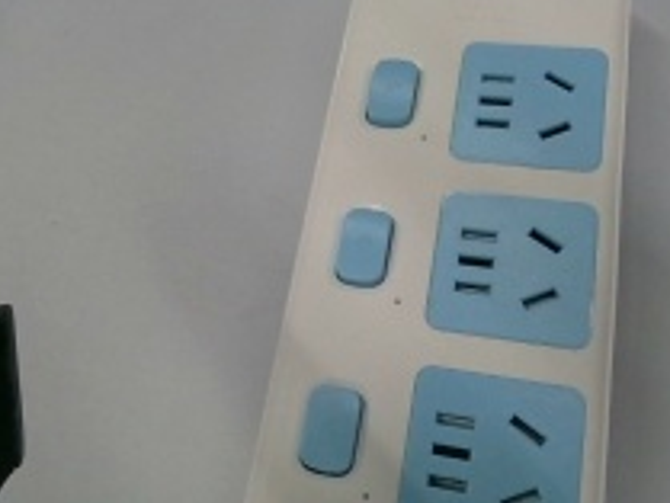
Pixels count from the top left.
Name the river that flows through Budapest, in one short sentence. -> The Danube flows through Budapest.
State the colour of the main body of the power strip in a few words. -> White or cream
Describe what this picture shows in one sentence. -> A white power strip with blue sockets and matching blue switches lies on a plain grey surface, with part of a dark object at the left edge.
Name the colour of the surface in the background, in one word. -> Grey
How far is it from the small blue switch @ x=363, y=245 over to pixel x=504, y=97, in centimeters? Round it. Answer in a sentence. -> The actual distance between the small blue switch @ x=363, y=245 and pixel x=504, y=97 is close to 5 cm.
